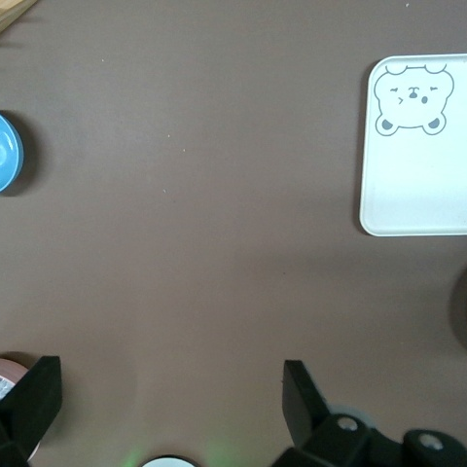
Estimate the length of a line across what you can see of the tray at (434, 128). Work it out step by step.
Real size ≈ 26.9 cm
Edges: (432, 55), (432, 234)
Size in the image = 234 − 55 = 179 px
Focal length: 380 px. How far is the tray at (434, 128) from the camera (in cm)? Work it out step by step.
Depth = focal length × real size ÷ size in the image = 380 × 26.9 ÷ 179 = 57.1 cm
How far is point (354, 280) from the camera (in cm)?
62.5
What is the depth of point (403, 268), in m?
0.617
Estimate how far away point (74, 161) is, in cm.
60.1
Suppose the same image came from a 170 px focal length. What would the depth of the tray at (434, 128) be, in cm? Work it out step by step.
Depth = focal length × real size ÷ size in the image = 170 × 26.9 ÷ 179 = 25.5 cm
